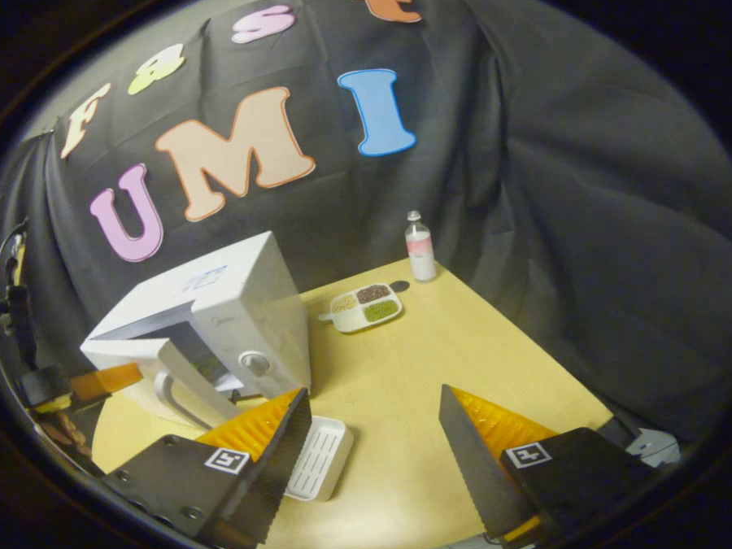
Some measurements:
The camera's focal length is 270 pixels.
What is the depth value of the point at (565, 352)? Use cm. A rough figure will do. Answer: 78 centimeters.
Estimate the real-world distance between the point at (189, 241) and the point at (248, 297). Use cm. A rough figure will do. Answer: 47 centimeters.
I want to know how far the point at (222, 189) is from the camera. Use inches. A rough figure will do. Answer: 22 inches.
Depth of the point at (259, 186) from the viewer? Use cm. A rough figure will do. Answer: 59 centimeters.
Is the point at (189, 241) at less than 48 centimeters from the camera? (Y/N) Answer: N.
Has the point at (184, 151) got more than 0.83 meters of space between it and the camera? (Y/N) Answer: N.
